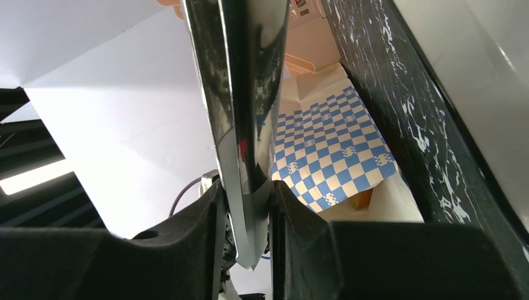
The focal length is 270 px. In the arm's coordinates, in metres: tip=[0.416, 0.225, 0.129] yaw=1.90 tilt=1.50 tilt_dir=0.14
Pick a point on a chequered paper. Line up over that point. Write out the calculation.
Chequered paper: at (335, 160)
Where the gripper would land: (469, 117)
Gap right in the picture ≈ 0.078 m (measured in the arm's xy plane; from this camera angle, the point appears left of the landing spot)
Gap up in the picture ≈ -0.082 m
Picture right, in the arm's axes = (cos(yaw), sin(yaw)) = (cos(1.90), sin(1.90)) = (-0.323, 0.946)
Picture up, in the arm's axes = (-sin(yaw), cos(yaw)) = (-0.946, -0.323)
Move = gap right × picture right + gap up × picture up = 0.078 × (-0.323, 0.946) + (-0.082) × (-0.946, -0.323) = (0.052, 0.100) m
New position = tip + move = (0.416, 0.225) + (0.052, 0.100) = (0.468, 0.325) m
Length of the move = √(0.052² + 0.100²) = 0.113 m
Lined up before the move (within 0.02 m)? 0.113 ≥ 0.02, so no
